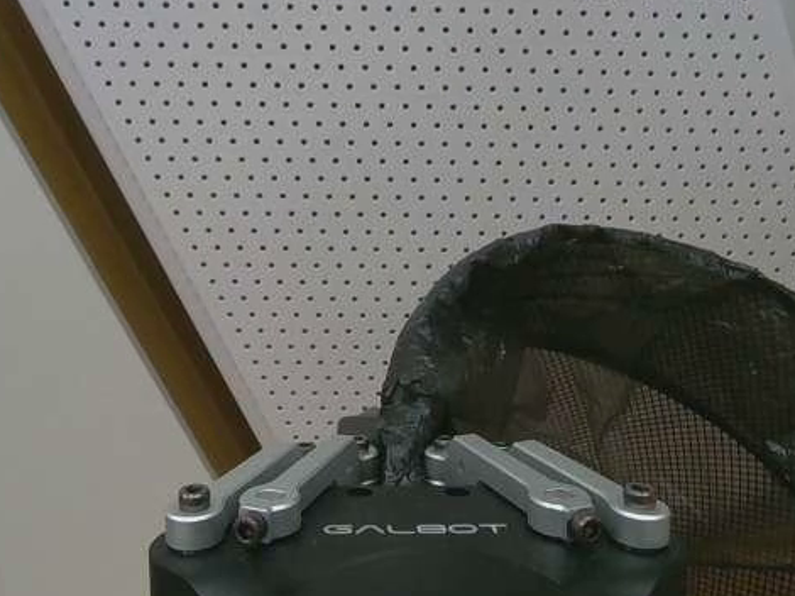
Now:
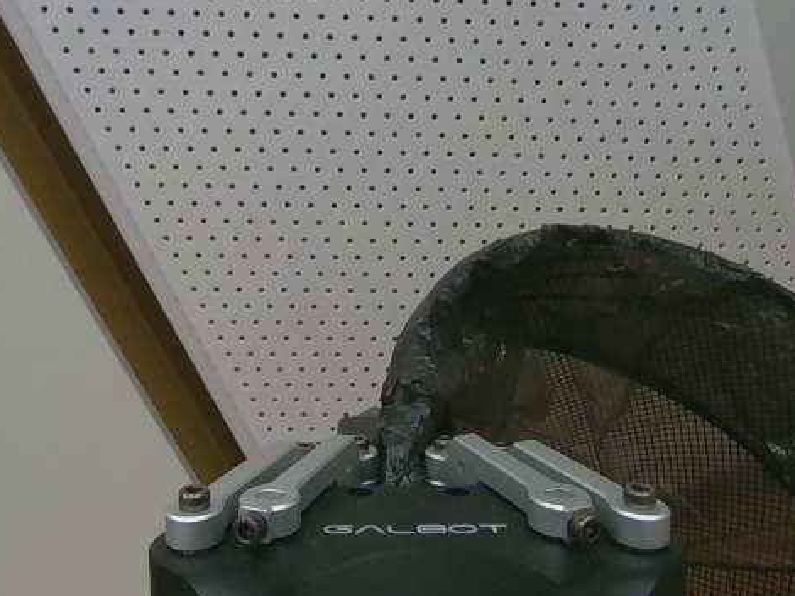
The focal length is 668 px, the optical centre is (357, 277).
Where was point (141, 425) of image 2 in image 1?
[168, 431]
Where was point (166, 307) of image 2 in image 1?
[194, 315]
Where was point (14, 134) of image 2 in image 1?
[45, 144]
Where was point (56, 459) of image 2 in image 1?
[85, 464]
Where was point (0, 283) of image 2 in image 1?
[32, 291]
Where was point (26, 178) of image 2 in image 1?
[56, 188]
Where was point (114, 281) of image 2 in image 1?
[142, 289]
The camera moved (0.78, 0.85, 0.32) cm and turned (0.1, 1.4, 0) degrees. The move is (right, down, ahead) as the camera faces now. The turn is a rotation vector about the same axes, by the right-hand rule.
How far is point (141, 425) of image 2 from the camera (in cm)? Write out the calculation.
In image 1: (168, 431)
Lens distortion: small
Without the rotation = (168, 431) rotated by (-0.1, -1.4, 0) degrees = (150, 433)
Disparity in x = 150 - 141 = 9 px, too small to triangulate
Depth ≈ 63.2 cm
